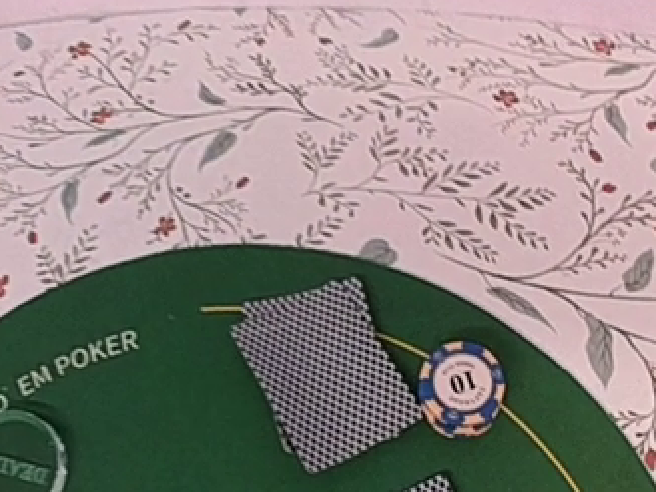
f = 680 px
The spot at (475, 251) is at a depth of 35.7 centimeters.
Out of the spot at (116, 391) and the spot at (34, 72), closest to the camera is the spot at (116, 391).
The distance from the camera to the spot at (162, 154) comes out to 40.4 centimeters.
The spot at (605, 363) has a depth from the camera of 32.1 centimeters.
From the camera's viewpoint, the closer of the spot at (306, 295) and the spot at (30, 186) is the spot at (306, 295).
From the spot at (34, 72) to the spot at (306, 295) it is 27.7 centimeters.
